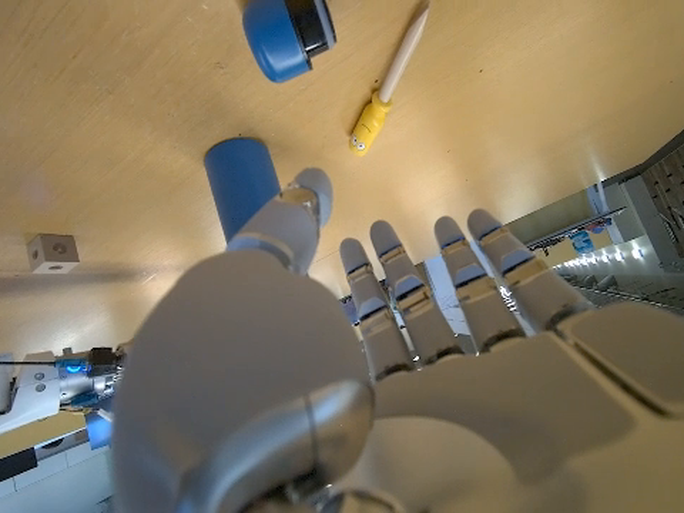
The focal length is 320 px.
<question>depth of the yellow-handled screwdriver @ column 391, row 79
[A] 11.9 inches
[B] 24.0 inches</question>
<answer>A</answer>
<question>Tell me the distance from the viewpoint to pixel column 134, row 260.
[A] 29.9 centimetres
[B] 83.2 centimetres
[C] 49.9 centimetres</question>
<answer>C</answer>
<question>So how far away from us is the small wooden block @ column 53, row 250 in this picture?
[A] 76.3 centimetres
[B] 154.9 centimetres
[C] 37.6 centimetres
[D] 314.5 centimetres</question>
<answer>C</answer>
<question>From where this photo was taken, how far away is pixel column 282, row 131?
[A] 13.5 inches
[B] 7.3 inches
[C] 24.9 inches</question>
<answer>A</answer>
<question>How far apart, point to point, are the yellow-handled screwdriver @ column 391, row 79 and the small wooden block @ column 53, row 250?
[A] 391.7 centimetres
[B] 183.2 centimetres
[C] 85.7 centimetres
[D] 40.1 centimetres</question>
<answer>D</answer>
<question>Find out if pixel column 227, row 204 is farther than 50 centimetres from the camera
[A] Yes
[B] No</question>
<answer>B</answer>
